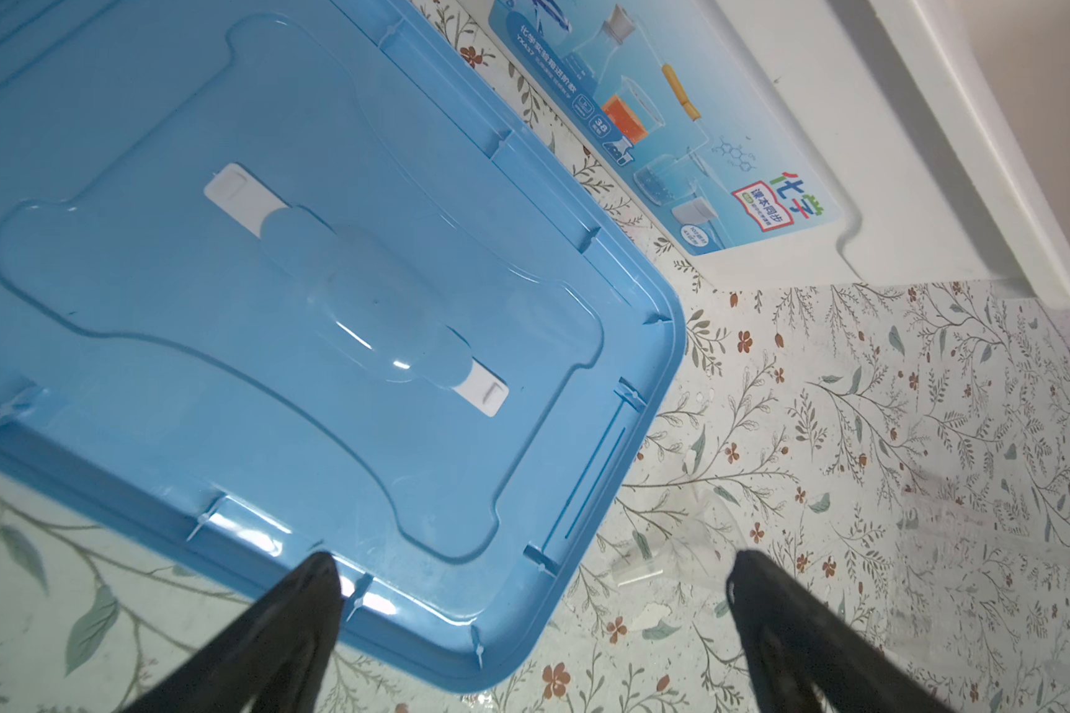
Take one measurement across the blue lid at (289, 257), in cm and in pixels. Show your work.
True size ~ 26.0 cm
Endpoints: (148, 546), (413, 7)
Apparent size = sqrt((413 - 148)**2 + (546 - 7)**2) = 601 px
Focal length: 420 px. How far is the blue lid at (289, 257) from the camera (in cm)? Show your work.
Distance from the camera = focal length * true size / apparent size = 420 * 26.0 / 601 = 18.2 cm
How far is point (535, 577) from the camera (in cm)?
23.6
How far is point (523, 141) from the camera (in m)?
0.241
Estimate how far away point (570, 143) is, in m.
0.268
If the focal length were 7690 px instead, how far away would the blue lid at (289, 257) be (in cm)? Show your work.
Distance from the camera = focal length * true size / apparent size = 7690 * 26.0 / 601 = 332.7 cm
